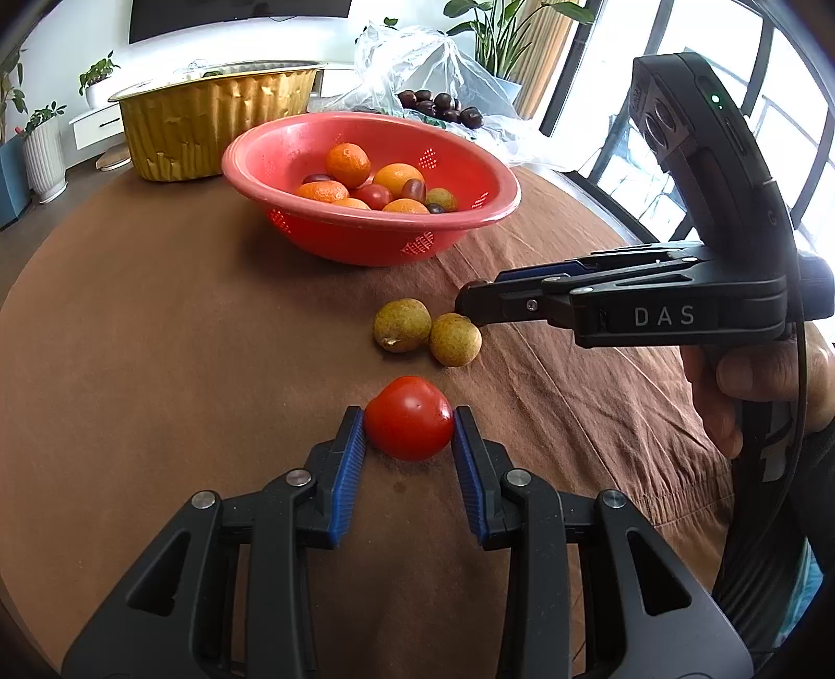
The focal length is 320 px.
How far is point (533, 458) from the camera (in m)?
0.138
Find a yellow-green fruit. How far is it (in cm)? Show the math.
Pixel: (404, 322)
Edge pixels: (373, 332), (431, 319)
Size in pixels = √((431 − 373)² + (332 − 319)²) = 59 px
True size ≈ 2.8 cm
Distance = focal length × true size / size in pixels = 320 × 2.8 / 59 = 15.2 cm
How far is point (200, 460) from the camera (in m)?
0.104
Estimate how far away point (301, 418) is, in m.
0.128
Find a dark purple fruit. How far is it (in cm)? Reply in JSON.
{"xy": [407, 97], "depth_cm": 34.1}
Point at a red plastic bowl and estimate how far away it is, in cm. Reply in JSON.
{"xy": [267, 161], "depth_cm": 19.7}
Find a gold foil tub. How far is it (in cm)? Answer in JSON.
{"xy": [181, 126], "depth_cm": 17.6}
